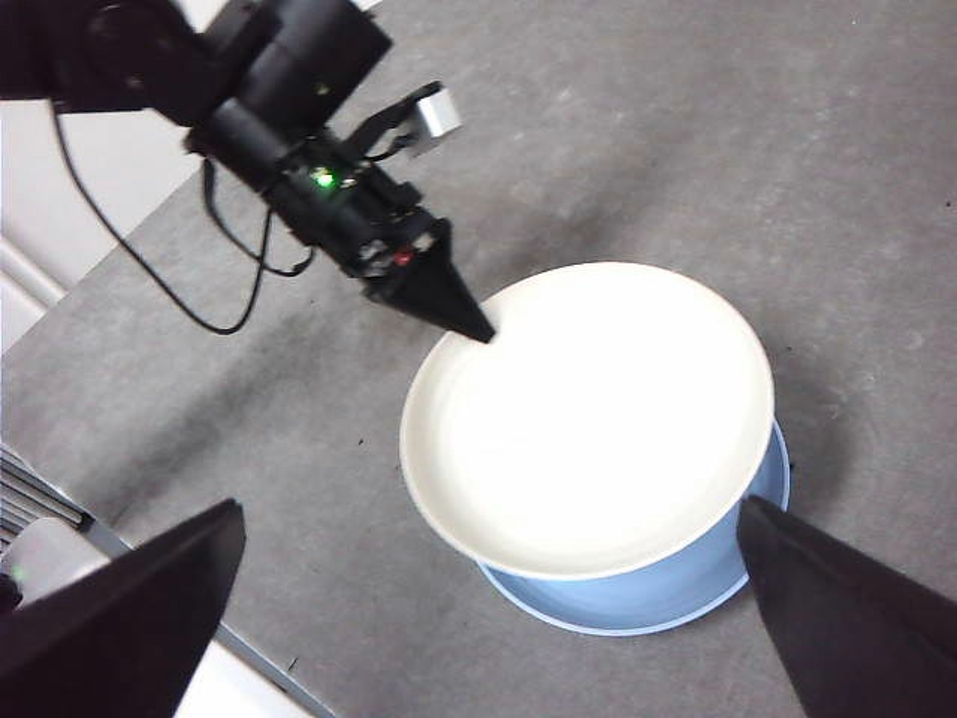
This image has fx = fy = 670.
Sideways adjustment for the blue plate at (666, 594)? (Unit: cm)
Right: 9.7 cm
How far do I shift left or right to line up with the white plate at (576, 448)? (Unit: cm)
Right: 4.7 cm
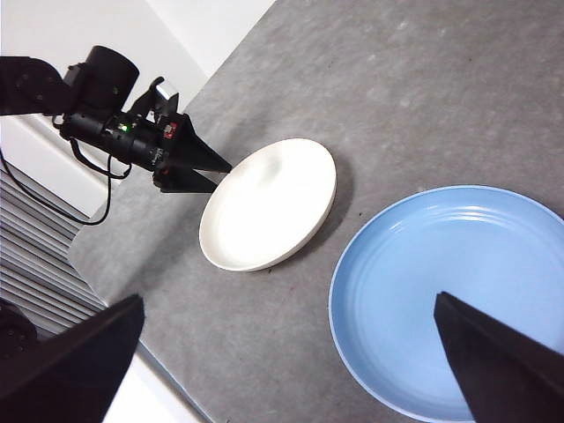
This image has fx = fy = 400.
Sideways adjustment for the blue plate at (482, 244)? (Unit: cm)
Right: 16.4 cm
How far do I shift left or right to line up with the white plate at (269, 206)? (Unit: cm)
Left: 2.6 cm
